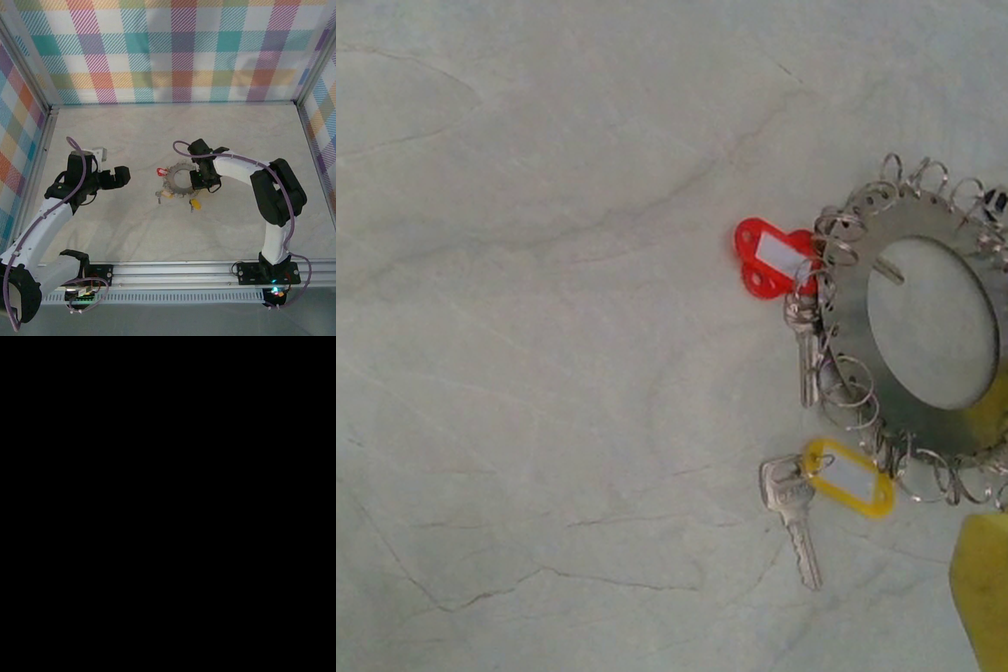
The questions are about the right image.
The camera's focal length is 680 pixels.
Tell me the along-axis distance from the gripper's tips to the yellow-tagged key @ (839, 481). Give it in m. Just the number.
0.151
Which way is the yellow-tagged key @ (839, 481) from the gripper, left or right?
right
